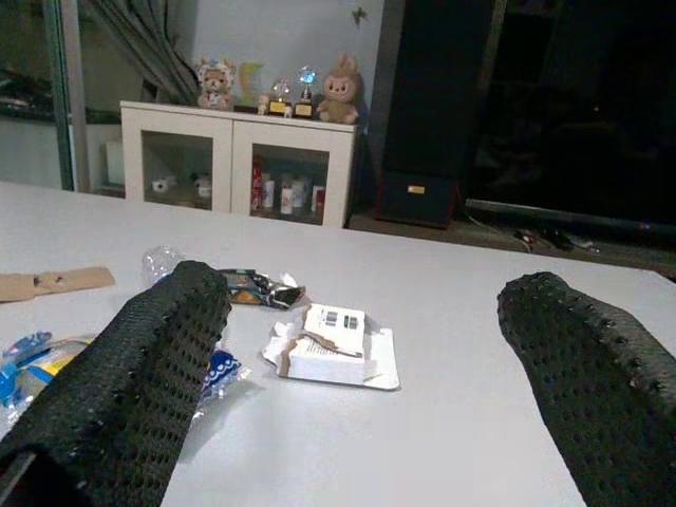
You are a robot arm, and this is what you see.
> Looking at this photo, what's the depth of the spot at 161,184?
136.0 centimeters
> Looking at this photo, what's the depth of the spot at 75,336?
37.9 centimeters
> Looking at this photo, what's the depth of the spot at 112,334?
6.7 centimeters
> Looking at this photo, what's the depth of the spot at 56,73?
161.0 centimeters
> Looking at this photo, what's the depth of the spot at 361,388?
34.9 centimeters
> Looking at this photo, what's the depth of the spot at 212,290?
9.1 centimeters
